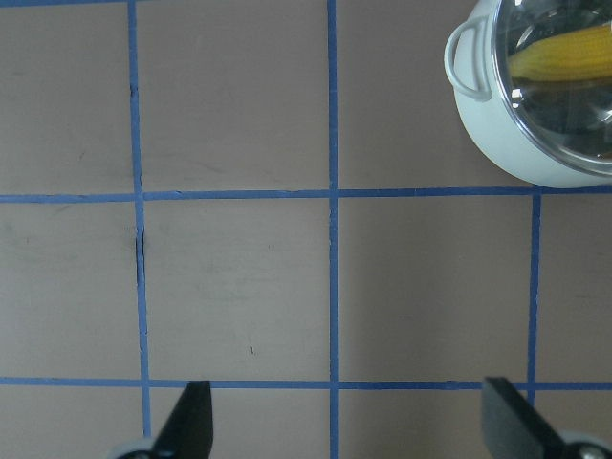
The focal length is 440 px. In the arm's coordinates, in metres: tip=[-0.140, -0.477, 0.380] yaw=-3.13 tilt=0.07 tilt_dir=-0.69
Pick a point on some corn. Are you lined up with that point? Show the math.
Corn: at (572, 56)
Spot straight below the gripper: (336, 259)
Offset right in the picture ≈ 0.227 m
Offset up in the picture ≈ 0.207 m
Picture right, in the arm's axes = (cos(yaw), sin(yaw)) = (cos(-3.13), sin(-3.13)) = (-1.000, -0.012)
Picture up, in the arm's axes = (-sin(yaw), cos(yaw)) = (0.012, -1.000)
Move = offset right · picture right + offset up · picture up = 0.227 · (-1.000, -0.012) + 0.207 · (0.012, -1.000) = (-0.225, -0.210) m
Target = tip + move = (-0.140, -0.477) + (-0.225, -0.210) = (-0.365, -0.687) m
Length of the move = √((-0.225)² + (-0.210)²) = 0.308 m
Lined up (within 0.02 m)? 0.308 ≥ 0.02, so no
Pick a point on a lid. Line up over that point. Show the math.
Lid: at (551, 43)
Spot straight below the gripper: (336, 259)
Offset right in the picture ≈ 0.210 m
Offset up in the picture ≈ 0.222 m
Picture right, in the arm's axes = (cos(yaw), sin(yaw)) = (cos(-3.13), sin(-3.13)) = (-1.000, -0.012)
Picture up, in the arm's axes = (-sin(yaw), cos(yaw)) = (0.012, -1.000)
Move = offset right · picture right + offset up · picture up = 0.210 · (-1.000, -0.012) + 0.222 · (0.012, -1.000) = (-0.207, -0.225) m
Target = tip + move = (-0.140, -0.477) + (-0.207, -0.225) = (-0.347, -0.702) m
Length of the move = √((-0.207)² + (-0.225)²) = 0.306 m
Lined up already (within 0.02 m)? 0.306 ≥ 0.02, so no
